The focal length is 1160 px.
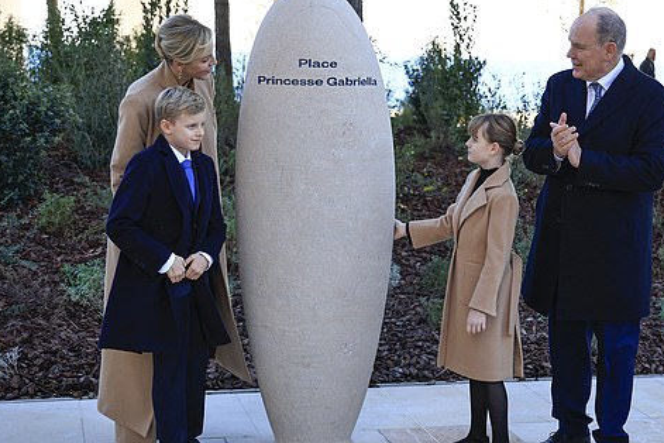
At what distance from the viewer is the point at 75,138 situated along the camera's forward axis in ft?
31.6

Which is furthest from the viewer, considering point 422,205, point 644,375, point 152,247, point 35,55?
point 35,55

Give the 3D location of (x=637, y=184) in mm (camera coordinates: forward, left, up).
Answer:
(4570, -1213, 148)

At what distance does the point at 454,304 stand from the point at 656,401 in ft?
5.35

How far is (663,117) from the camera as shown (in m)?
4.61

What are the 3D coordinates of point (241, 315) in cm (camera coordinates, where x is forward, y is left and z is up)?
(693, 54, -56)

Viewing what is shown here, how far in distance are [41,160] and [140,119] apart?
4.47 m

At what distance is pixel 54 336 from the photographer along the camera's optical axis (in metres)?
6.47

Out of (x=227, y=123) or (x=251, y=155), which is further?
(x=227, y=123)

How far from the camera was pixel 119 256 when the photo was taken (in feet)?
15.0

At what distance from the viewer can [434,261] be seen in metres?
7.57

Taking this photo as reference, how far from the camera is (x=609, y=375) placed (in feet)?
15.7

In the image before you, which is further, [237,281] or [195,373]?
[237,281]

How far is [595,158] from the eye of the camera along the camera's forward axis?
14.9 ft

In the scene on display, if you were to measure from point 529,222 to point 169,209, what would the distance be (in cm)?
488

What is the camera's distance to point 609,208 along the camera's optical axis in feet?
15.4

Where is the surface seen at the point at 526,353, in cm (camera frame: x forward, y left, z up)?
(662, -111, -76)

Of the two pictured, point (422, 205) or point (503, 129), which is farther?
point (422, 205)

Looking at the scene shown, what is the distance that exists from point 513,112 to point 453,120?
151 cm

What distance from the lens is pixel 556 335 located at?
16.3ft

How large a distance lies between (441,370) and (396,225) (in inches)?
65.5

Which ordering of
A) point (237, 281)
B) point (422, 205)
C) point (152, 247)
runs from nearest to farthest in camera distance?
point (152, 247) < point (237, 281) < point (422, 205)

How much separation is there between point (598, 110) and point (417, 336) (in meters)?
2.51
